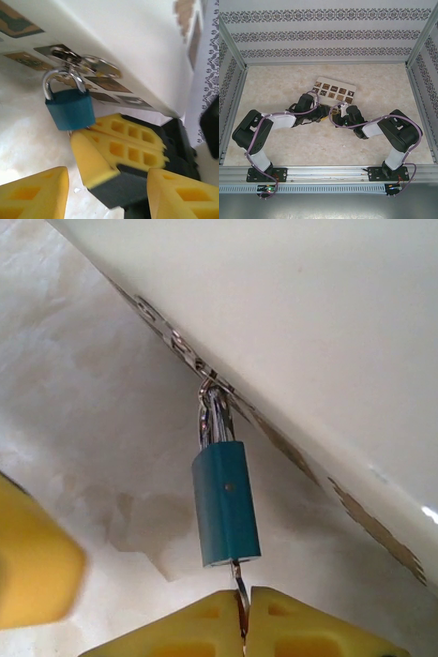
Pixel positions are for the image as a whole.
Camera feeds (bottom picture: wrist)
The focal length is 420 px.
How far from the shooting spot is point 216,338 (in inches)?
2.63

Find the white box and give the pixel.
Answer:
(376, 322)

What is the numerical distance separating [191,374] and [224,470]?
10.4 centimetres

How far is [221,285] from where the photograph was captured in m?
0.07

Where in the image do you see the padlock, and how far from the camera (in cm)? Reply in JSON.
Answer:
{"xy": [225, 502], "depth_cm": 8.5}

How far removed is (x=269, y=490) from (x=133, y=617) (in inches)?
2.45

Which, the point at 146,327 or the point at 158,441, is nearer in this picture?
the point at 158,441

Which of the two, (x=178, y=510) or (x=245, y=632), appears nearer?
(x=245, y=632)

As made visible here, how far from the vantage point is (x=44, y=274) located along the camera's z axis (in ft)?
1.02

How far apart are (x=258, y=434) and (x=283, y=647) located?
0.09 metres

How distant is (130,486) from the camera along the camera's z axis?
0.17 meters

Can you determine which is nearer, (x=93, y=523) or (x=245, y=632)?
(x=245, y=632)

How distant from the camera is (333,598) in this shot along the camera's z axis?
4.47 inches

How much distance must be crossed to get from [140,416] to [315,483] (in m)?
0.09

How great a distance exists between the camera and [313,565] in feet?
0.40

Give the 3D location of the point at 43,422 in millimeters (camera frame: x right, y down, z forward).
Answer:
(-90, -8, 221)

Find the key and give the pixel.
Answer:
(239,586)

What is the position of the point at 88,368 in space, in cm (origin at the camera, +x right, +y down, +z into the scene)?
(-6.9, -3.6, 22.6)

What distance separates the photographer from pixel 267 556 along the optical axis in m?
0.13

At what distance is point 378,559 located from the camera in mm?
113
